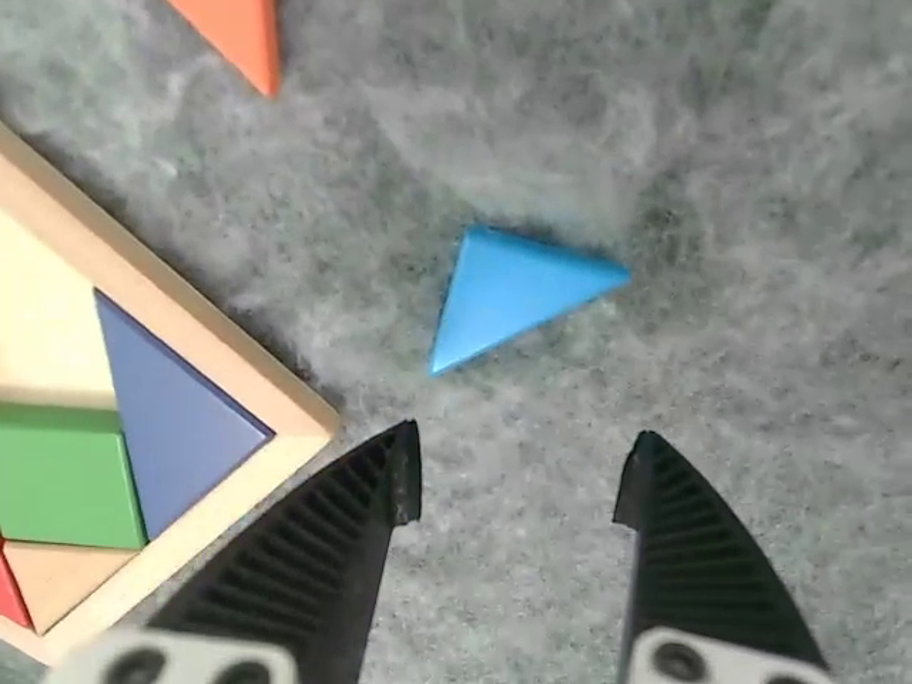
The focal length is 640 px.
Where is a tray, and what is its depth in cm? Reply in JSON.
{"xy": [207, 334], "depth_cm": 13.5}
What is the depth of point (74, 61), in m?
0.121
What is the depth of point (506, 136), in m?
0.125
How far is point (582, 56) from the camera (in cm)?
11.9
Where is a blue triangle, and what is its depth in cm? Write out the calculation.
Location: (519, 294)
Edges: (482, 225), (532, 328)
Apparent span = sqrt((532 - 482)^2 + (328 - 225)^2) = 114 px
True span: about 2.4 cm
Distance = focal length * true span / apparent span = 640 * 2.4 / 114 = 13.5 cm
